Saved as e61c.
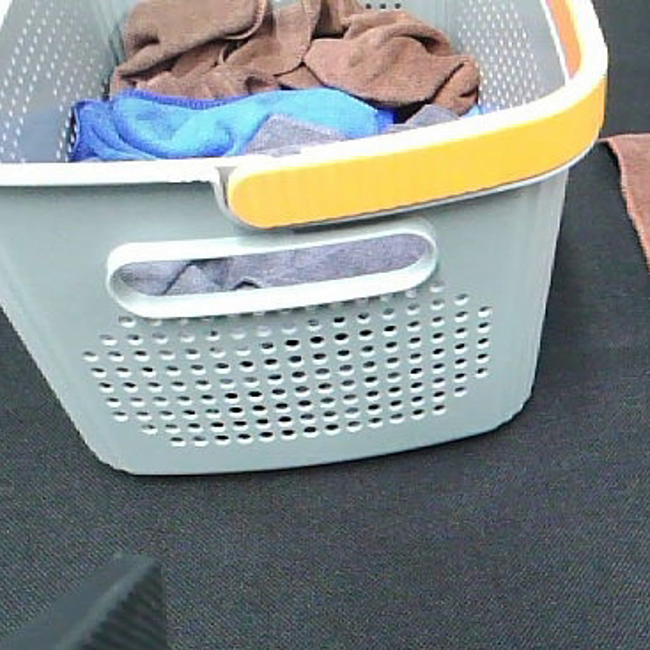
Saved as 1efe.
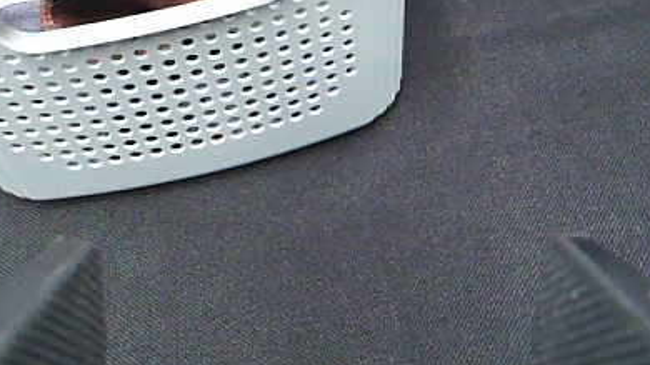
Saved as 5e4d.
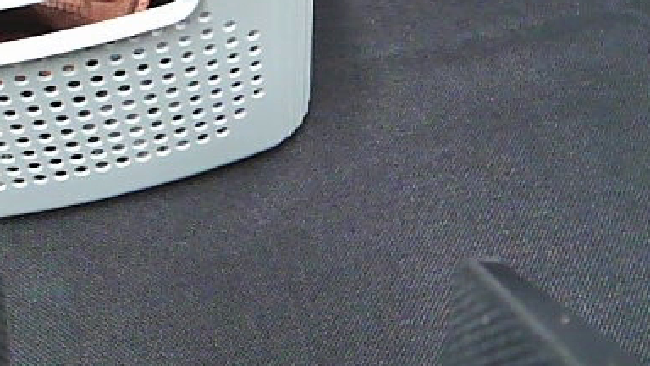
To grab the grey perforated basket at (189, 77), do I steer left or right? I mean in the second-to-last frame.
Left.
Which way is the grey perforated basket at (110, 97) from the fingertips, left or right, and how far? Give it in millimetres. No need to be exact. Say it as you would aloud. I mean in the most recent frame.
Left forty-seven millimetres.
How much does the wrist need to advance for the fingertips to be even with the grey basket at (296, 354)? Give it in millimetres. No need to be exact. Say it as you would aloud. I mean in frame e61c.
Two hundred forty-seven millimetres.
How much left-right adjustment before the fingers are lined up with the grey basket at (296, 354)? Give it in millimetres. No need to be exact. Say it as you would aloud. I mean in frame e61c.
Left forty-eight millimetres.
